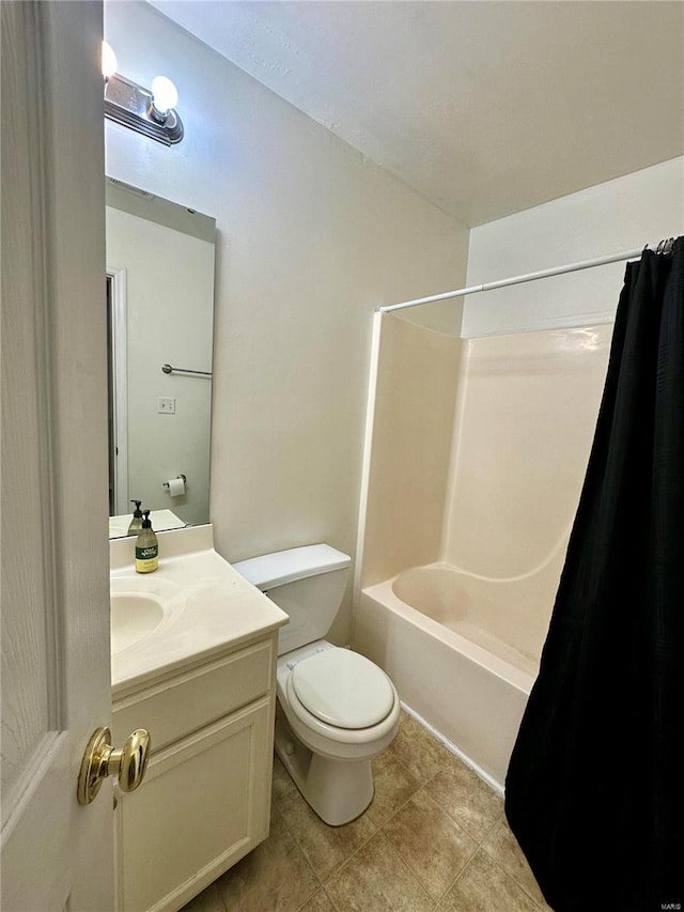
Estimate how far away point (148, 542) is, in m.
1.204
